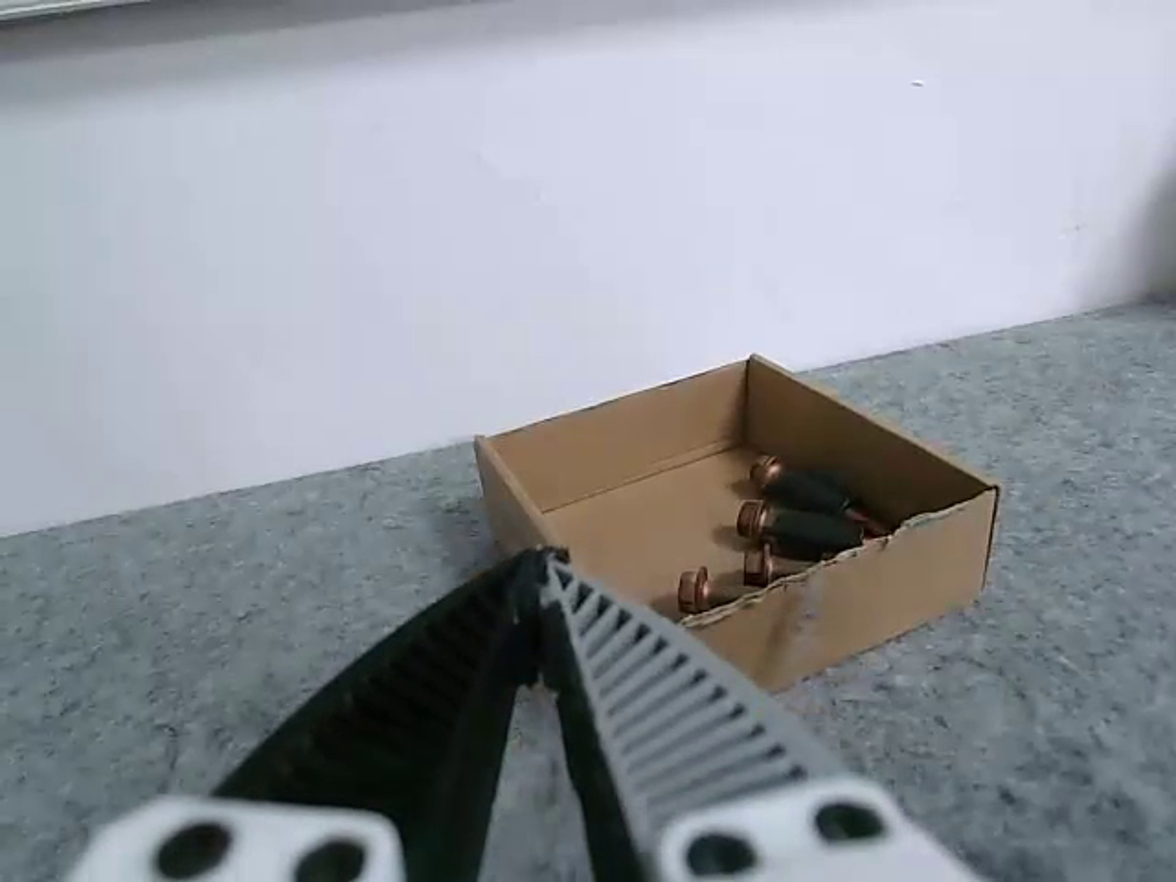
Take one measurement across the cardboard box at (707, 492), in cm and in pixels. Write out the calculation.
Actual size ≈ 17.8 cm
Edges: (560, 415), (939, 615)
Apparent size = √((939 - 560)² + (615 - 415)²) = 429 px
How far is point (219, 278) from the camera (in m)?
0.419
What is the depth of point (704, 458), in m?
0.426
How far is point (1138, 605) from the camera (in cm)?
30.2
